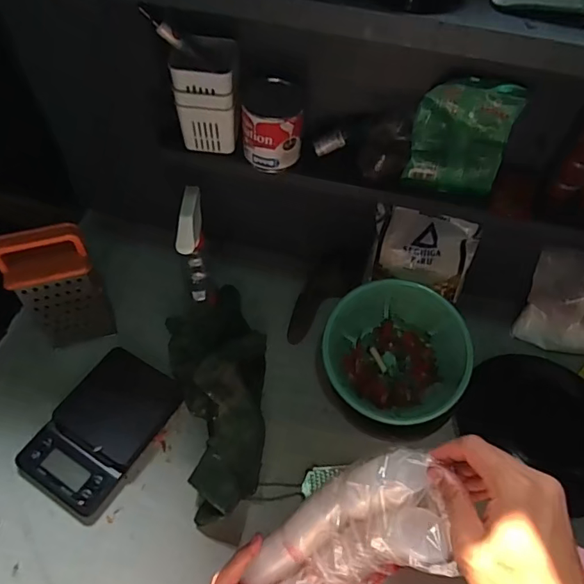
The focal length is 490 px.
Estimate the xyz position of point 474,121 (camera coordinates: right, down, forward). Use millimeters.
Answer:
(212, -198, 565)

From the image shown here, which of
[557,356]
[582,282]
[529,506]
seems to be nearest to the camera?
[529,506]

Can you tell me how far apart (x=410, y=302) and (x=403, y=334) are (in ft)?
0.17

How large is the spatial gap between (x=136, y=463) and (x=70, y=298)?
23.5cm

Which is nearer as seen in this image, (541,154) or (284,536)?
(284,536)

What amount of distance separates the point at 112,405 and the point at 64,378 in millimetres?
113

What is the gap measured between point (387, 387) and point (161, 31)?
52.5cm

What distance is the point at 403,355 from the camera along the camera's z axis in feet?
2.31

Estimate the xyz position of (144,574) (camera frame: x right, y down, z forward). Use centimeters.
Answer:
(-17.2, 32.9, 56.8)

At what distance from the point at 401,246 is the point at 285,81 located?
0.28 metres

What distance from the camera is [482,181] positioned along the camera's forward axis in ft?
1.95

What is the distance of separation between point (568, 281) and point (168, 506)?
0.62 m

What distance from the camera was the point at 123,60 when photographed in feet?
2.17

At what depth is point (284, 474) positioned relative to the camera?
63.8 centimetres

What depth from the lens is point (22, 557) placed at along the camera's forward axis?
1.865 feet

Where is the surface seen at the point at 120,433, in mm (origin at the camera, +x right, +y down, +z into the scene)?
(-226, 187, 640)

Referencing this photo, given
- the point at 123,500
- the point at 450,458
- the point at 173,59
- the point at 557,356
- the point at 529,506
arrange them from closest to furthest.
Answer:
the point at 529,506, the point at 450,458, the point at 173,59, the point at 123,500, the point at 557,356

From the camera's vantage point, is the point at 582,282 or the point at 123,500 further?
the point at 582,282

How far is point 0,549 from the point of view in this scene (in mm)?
573

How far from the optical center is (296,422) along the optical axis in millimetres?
682

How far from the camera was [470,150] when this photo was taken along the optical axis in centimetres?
59.3

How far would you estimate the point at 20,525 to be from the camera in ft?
1.94
